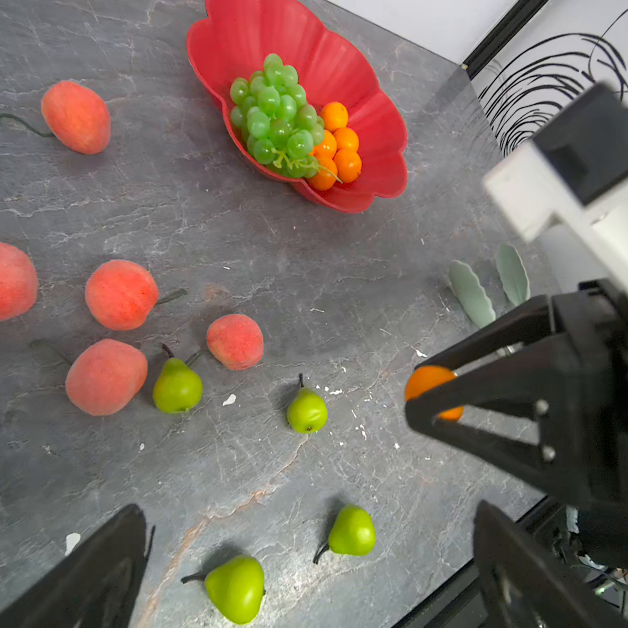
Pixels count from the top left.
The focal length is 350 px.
what's the in-plane offset to the green grapes at (274, 114) from the tool tip's line
Report lengths in mm. Use signs: + is right and up.
[-27, 99]
how far do the fingers have to go forward to get to the green grapes at (274, 114)
Report lengths in mm.
279
